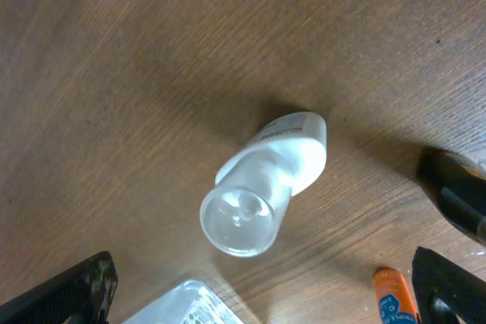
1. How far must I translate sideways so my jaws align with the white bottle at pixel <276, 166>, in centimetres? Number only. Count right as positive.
1.0
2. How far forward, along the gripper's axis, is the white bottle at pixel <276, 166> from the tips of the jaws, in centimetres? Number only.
4.4
